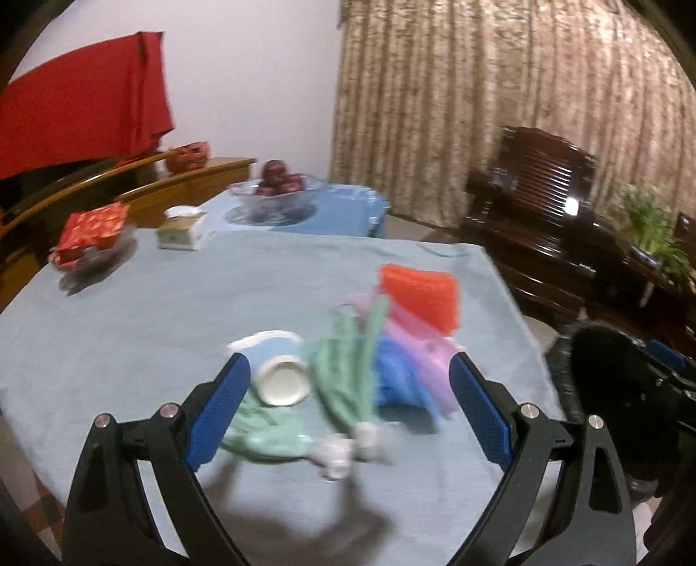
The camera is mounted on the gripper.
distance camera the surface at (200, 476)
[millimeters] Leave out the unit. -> 163
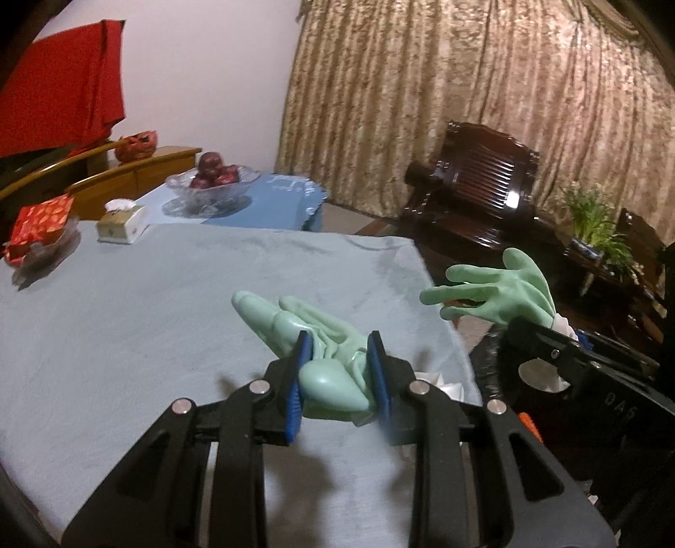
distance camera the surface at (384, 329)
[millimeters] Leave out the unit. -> 346
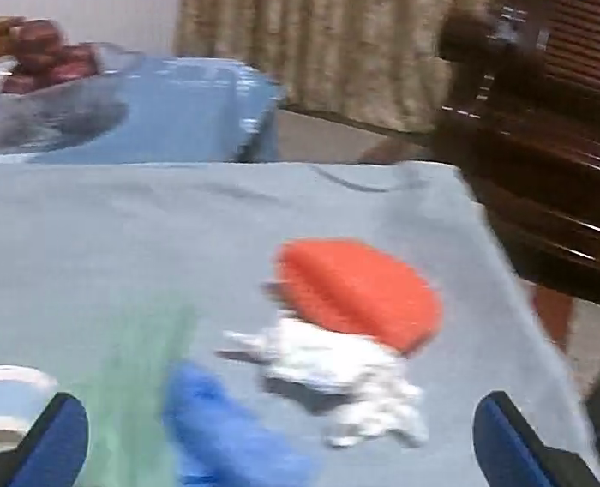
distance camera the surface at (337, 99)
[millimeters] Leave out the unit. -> 2303
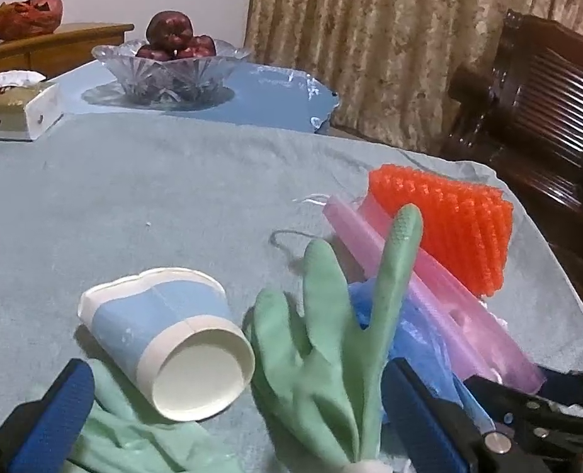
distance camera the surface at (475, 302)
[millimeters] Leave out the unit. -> 208
